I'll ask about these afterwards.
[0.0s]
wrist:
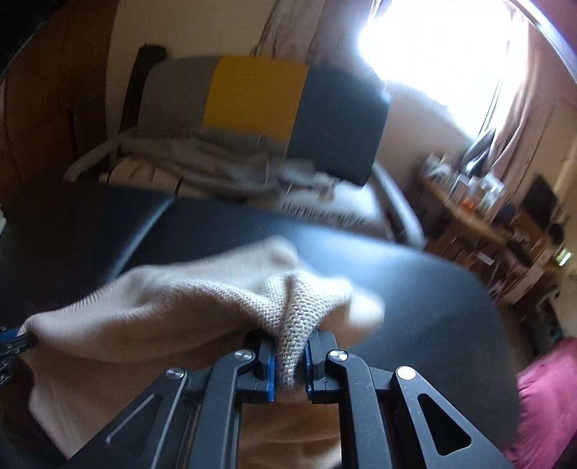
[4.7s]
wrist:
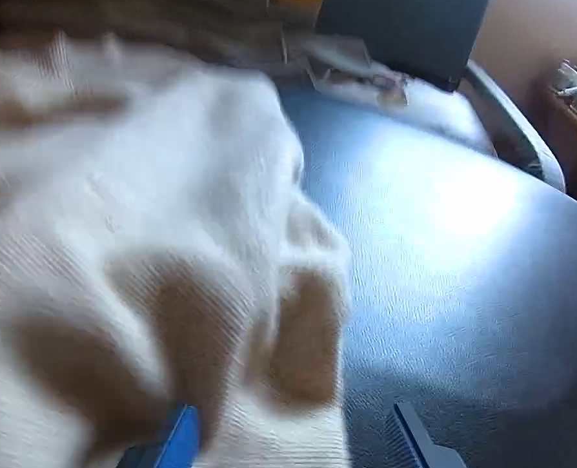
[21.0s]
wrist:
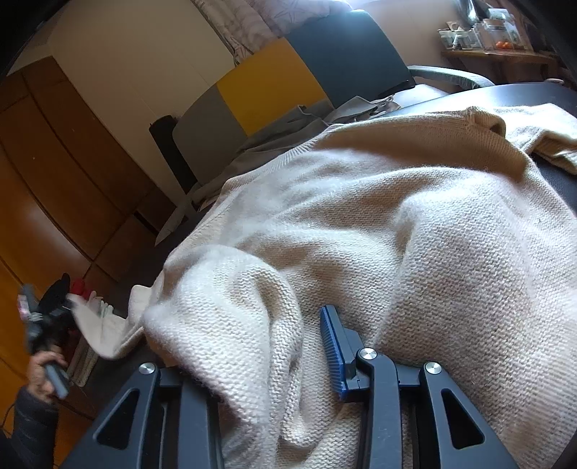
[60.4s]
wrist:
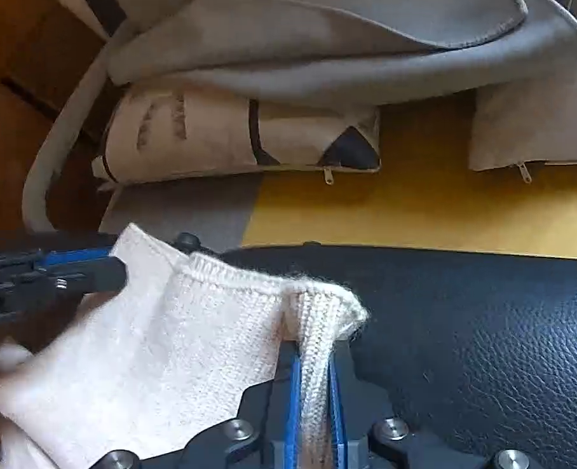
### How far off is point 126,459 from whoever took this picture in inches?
2.6

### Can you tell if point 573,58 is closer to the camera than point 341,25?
Yep

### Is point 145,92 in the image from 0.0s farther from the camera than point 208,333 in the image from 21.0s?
Yep

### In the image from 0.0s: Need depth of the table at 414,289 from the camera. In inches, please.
16.3

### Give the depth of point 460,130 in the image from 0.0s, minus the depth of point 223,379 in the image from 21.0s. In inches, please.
32.2

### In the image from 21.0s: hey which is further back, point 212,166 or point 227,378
point 212,166

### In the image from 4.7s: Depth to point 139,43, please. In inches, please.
24.1

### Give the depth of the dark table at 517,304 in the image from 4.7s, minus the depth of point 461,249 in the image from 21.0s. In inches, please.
7.4

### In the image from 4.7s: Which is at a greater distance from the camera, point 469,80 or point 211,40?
point 469,80

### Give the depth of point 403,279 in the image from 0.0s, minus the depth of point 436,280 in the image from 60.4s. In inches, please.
11.6

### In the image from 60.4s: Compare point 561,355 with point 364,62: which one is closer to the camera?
point 561,355

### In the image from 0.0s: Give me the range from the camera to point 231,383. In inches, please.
2.4

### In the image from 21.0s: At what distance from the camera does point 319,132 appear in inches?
25.4

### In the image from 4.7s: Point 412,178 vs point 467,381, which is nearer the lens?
point 467,381

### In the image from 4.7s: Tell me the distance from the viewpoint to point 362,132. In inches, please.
14.7

